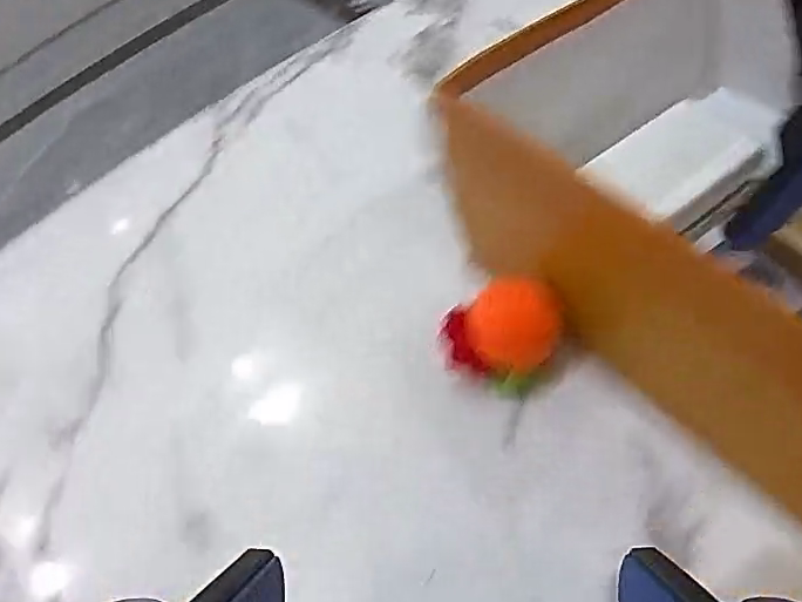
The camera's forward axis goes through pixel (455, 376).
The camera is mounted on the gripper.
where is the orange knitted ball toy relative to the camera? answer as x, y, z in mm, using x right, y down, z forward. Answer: (29, -17, 383)
